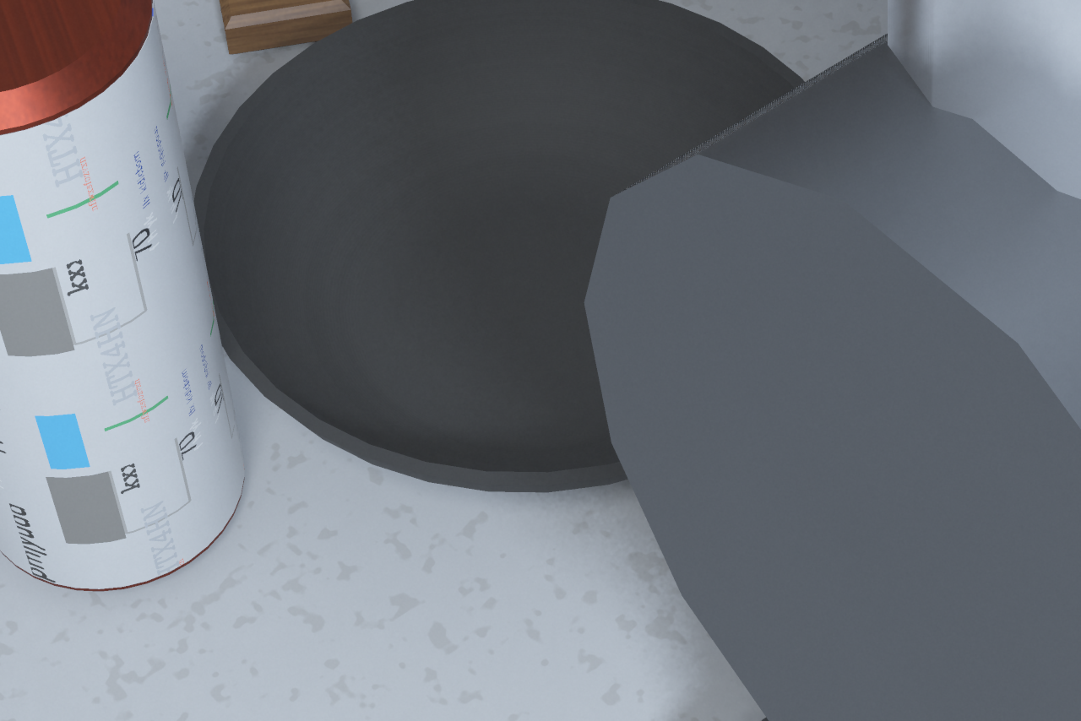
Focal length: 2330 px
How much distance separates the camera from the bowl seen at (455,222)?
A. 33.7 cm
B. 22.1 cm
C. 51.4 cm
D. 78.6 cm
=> C
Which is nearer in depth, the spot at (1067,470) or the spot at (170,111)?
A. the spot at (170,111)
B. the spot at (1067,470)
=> B
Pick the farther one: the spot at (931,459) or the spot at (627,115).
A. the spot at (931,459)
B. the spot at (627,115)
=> B
